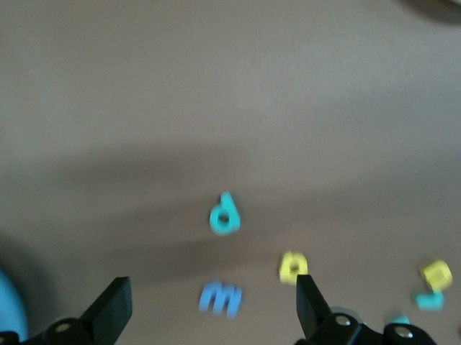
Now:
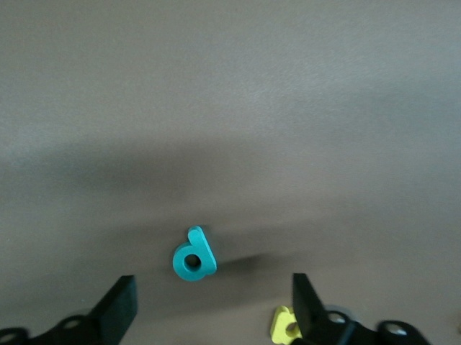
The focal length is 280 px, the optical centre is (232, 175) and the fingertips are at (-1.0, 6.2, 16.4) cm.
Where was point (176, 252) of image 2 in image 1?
[212, 212]
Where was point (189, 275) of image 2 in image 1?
[220, 229]
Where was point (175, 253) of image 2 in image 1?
[211, 213]
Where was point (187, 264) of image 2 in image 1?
[219, 220]
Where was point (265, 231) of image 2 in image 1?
[278, 199]
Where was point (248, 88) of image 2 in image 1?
[262, 98]
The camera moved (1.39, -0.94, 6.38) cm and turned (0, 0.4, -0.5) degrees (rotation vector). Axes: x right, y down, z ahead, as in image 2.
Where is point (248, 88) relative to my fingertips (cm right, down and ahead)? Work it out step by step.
Match in image 1: (262, 98)
Lens distortion: small
Without the rotation = (262, 98) rotated by (0, -0.4, 0.5) degrees = (261, 98)
Disparity in x = 261 - 248 = 13 px
Pixels from centre = 261 - 232 = 29 px
Depth = (focal length * move right - pixels from centre * move ahead) / disparity = (280 * 1.39 - 29 * 6.38) / 13 = (389.2 - 185.02) / 13 = 204.18 / 13 = 15.7 cm
Right of the camera = (x - centre x) * depth / focal length = (248 - 232) * 15.7 / 280 = 0.9 cm
Down from the camera = (y - centre y) * depth / focal length = (88 - 175) * 15.7 / 280 = -4.9 cm
From the fingertips = (right, down, depth) - fingertips = (0.9, -4.9, 15.7) - (-1.0, 6.2, 16.4) = (1.9, -11.1, -0.7) cm
Between the fingers? no
